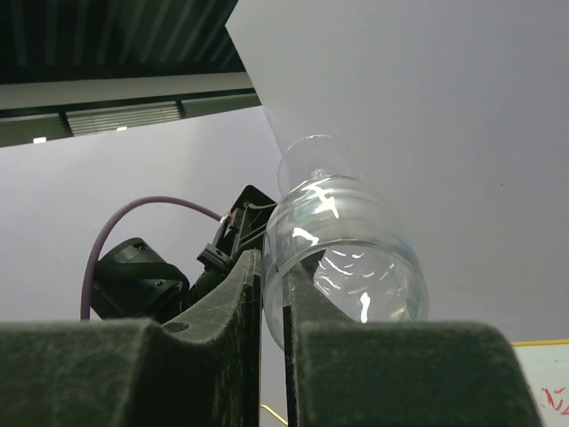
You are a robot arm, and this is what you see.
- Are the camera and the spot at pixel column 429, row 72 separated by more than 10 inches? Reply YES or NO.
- YES.
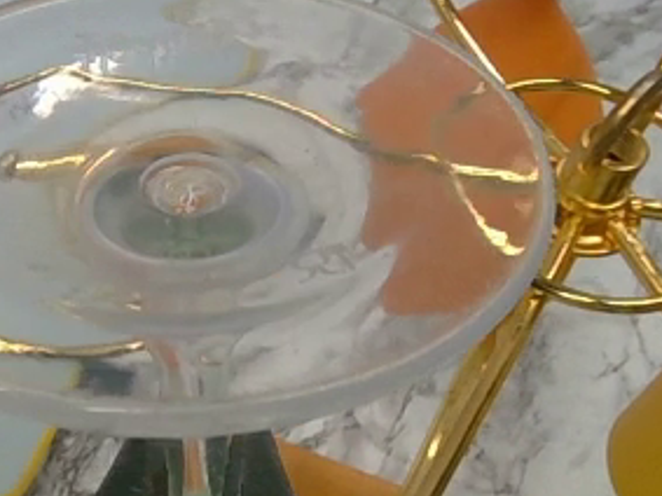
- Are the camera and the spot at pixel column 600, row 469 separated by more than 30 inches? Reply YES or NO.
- NO.
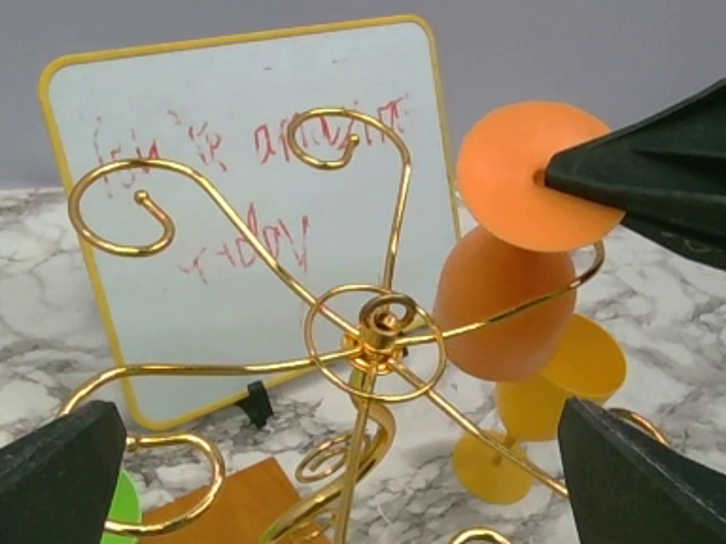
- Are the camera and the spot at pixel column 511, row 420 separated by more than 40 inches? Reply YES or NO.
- NO.
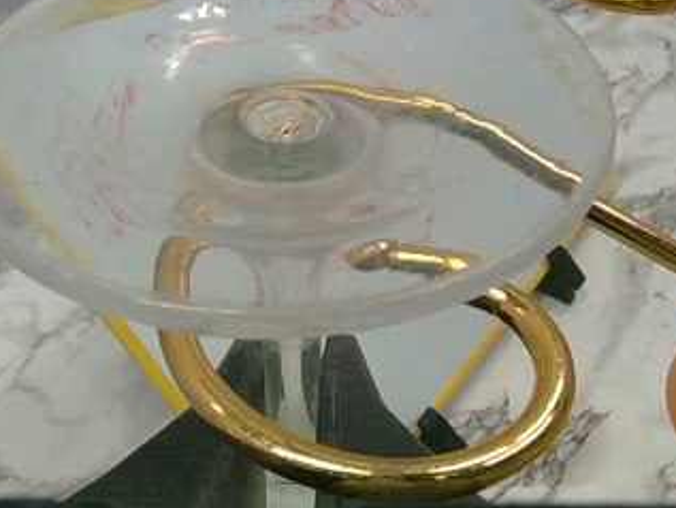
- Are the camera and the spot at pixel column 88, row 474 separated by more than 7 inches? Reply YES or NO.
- YES.
